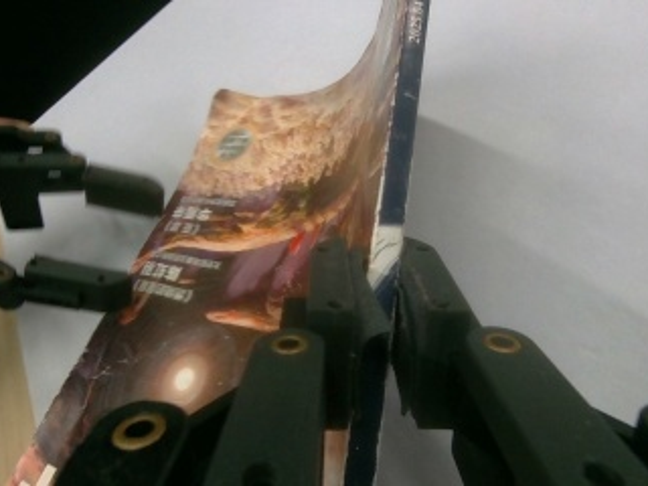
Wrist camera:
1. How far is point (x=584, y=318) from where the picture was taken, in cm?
Close to 13.3 cm.
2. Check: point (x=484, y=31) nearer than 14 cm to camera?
No
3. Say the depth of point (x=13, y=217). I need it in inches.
The camera is 9.1 in from point (x=13, y=217).
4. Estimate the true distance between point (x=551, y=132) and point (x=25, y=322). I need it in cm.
Approximately 28.9 cm.
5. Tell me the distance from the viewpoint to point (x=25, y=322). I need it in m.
Approximately 0.254 m.
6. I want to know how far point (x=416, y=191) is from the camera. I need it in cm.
18.5 cm from the camera.
